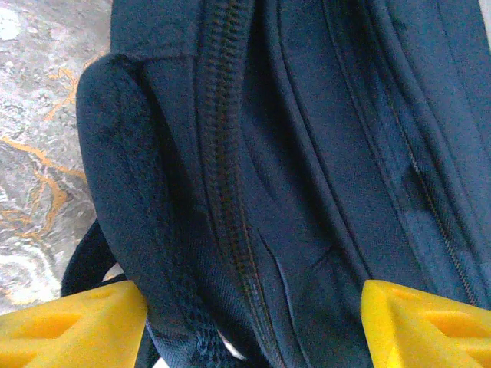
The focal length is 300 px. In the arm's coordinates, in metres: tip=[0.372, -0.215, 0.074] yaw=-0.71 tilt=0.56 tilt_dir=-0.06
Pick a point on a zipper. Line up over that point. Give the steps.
Zipper: at (225, 47)
Where the gripper would land: (246, 292)
Error right in the image: about -0.004 m
Error up in the image: about 0.074 m
Image right, in the arm's axes = (cos(yaw), sin(yaw)) = (cos(-0.71), sin(-0.71)) = (0.758, -0.652)
Image up, in the arm's axes = (-sin(yaw), cos(yaw)) = (0.652, 0.758)
Move = error right * image right + error up * image up = -0.004 * (0.758, -0.652) + 0.074 * (0.652, 0.758) = (0.045, 0.059) m
New position = tip + move = (0.372, -0.215) + (0.045, 0.059) = (0.417, -0.156) m
Distance to move = sqrt(0.045^2 + 0.059^2) = 0.074 m
Lined up before the move (within 0.02 m)? 0.074 >= 0.02, so no
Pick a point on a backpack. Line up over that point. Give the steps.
Backpack: at (285, 152)
Where the gripper would land: (246, 292)
Error right in the image: about 0.042 m
Error up in the image: about 0.043 m
Image right, in the arm's axes = (cos(yaw), sin(yaw)) = (cos(-0.71), sin(-0.71)) = (0.758, -0.652)
Image up, in the arm's axes = (-sin(yaw), cos(yaw)) = (0.652, 0.758)
Move = error right * image right + error up * image up = 0.042 * (0.758, -0.652) + 0.043 * (0.652, 0.758) = (0.060, 0.005) m
New position = tip + move = (0.372, -0.215) + (0.060, 0.005) = (0.432, -0.210) m
Distance to move = sqrt(0.060^2 + 0.005^2) = 0.060 m
Lined up before the move (within 0.02 m)? 0.060 >= 0.02, so no
